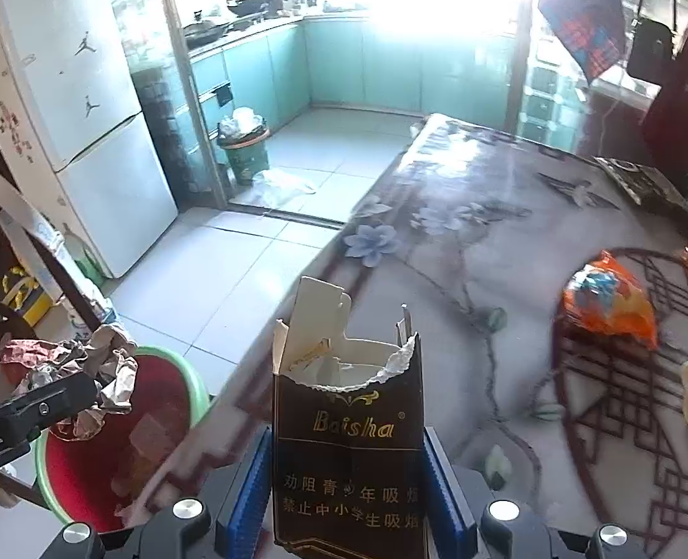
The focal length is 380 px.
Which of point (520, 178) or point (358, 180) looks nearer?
point (520, 178)

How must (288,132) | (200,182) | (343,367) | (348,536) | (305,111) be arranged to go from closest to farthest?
1. (348,536)
2. (343,367)
3. (200,182)
4. (288,132)
5. (305,111)

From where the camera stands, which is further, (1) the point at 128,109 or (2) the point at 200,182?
(2) the point at 200,182

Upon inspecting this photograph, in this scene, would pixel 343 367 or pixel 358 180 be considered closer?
pixel 343 367

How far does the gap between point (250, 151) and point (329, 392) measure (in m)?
1.940

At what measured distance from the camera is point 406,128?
2385mm

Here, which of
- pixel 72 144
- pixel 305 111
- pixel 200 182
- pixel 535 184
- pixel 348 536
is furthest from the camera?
pixel 305 111

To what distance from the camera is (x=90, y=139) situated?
120.4 cm

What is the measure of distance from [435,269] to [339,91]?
2674 millimetres

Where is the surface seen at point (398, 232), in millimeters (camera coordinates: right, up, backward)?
(58, 51, -411)

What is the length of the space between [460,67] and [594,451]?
2534 millimetres

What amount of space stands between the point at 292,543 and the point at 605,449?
264mm

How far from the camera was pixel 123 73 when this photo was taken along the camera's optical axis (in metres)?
1.232

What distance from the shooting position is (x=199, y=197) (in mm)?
1871

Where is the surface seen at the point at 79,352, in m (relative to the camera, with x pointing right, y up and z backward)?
(-0.142, -0.033, -0.167)

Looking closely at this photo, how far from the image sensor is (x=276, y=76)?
7.443 ft

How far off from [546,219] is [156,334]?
1326 mm

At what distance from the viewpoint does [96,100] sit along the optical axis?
116.4 centimetres

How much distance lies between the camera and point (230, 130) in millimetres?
1812

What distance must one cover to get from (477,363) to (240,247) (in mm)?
1447

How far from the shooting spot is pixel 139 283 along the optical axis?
1.518 metres

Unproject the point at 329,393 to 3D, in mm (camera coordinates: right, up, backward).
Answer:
(-4, -32, -103)

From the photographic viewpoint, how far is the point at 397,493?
92mm
